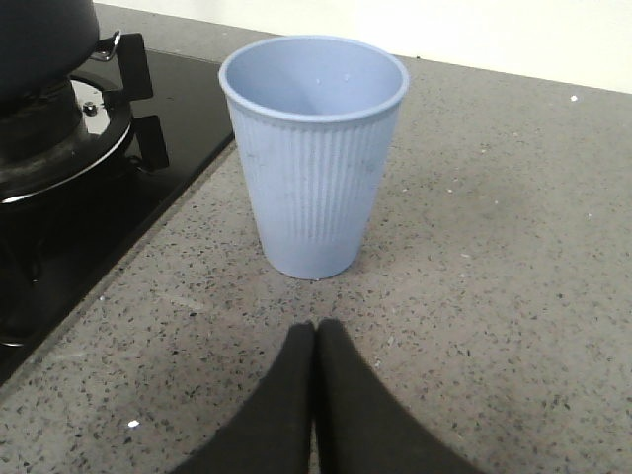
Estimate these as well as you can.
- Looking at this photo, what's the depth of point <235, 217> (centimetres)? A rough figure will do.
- 30 cm
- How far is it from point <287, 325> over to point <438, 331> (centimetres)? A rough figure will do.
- 7 cm
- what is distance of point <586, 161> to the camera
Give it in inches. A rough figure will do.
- 14 in
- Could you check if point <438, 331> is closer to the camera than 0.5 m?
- yes
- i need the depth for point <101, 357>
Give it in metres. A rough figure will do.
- 0.22 m
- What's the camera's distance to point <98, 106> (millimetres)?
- 363 mm
